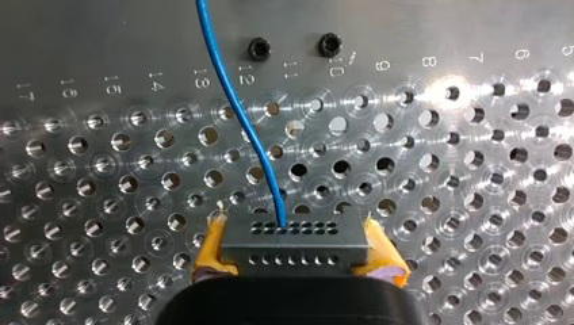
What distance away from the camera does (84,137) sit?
0.188m

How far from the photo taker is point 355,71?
18.0 centimetres

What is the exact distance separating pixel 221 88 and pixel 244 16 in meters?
0.032

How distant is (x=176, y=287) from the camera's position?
20.2 centimetres

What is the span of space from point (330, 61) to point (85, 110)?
0.112 metres

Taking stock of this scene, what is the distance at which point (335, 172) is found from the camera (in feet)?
0.632

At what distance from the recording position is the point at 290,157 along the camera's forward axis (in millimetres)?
188

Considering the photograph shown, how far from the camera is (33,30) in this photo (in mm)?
179

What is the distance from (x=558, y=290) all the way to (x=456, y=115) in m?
0.102

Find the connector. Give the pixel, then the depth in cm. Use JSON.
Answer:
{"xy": [295, 240], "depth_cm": 10.9}

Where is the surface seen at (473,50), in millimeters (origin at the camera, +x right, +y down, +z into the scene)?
(80, -53, 178)

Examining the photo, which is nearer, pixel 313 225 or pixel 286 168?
pixel 313 225

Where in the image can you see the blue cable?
[237, 110]

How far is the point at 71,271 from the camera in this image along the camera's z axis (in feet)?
0.662

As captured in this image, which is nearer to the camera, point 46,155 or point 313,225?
point 313,225

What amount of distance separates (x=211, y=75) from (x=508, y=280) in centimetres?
17.3

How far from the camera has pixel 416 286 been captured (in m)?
0.200

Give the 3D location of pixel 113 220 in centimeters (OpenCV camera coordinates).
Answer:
(-8.4, 2.2, 19.6)
